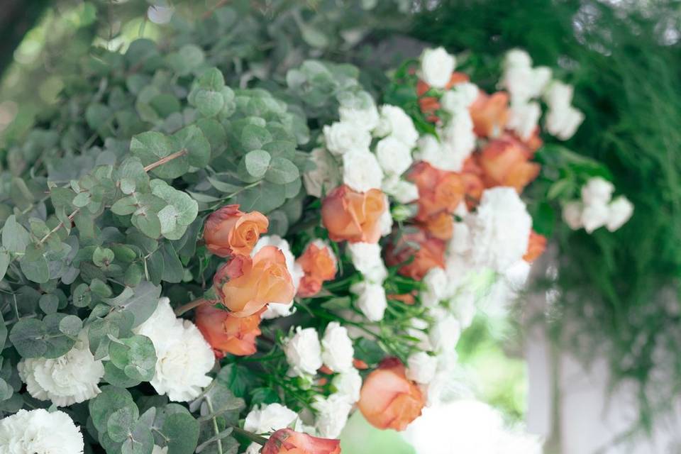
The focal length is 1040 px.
Assess if the white carnation @ x=177, y=354 is at a larger distance from the camera than the surface at x=37, y=189. (Y/N)
N
Who's farther from the camera here, the surface at x=343, y=211 or the orange rose @ x=254, y=281?
the surface at x=343, y=211
Camera-to-surface at x=214, y=111 range, in centimeters? Round it.
82 centimeters
Please tell me the depth of the surface at x=60, y=231 as seen from the camera. Report lengths in centimeters. Round it.
71 centimeters
distance from the orange rose @ x=254, y=281 to the white carnation @ x=177, y=354, in centimeters? Round it.
9 centimeters
